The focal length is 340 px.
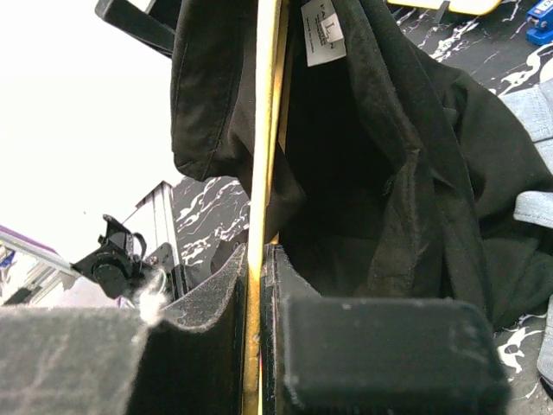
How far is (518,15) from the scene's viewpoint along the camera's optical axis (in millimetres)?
435

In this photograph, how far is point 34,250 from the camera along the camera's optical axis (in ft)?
2.381

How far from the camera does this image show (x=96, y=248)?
1.470 ft

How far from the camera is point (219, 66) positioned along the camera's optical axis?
6.69 inches

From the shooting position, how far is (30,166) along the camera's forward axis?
67.5cm

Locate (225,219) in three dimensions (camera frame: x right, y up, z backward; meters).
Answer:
(-0.085, -0.014, -0.564)

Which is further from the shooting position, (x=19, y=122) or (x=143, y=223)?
(x=143, y=223)

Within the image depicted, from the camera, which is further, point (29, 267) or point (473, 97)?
point (29, 267)

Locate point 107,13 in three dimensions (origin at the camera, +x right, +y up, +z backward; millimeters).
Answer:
(-116, 135, -230)

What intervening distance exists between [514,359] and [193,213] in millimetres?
521

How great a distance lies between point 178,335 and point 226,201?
1.835 ft

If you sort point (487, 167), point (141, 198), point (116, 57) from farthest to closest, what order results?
point (141, 198) → point (116, 57) → point (487, 167)

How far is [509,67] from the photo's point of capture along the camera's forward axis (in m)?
0.397

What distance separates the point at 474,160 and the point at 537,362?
168 millimetres

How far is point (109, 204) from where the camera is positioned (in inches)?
30.55

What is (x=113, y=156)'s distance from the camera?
2.342ft

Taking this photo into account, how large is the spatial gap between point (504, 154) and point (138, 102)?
0.623m

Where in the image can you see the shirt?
(389, 173)

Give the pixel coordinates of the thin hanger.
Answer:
(266,130)
